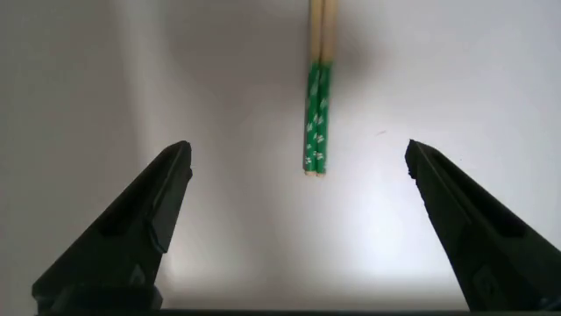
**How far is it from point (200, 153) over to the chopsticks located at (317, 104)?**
9.7 centimeters.

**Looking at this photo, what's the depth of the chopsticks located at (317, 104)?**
21.0 centimeters.

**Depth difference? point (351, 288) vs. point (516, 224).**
17.4 centimeters.

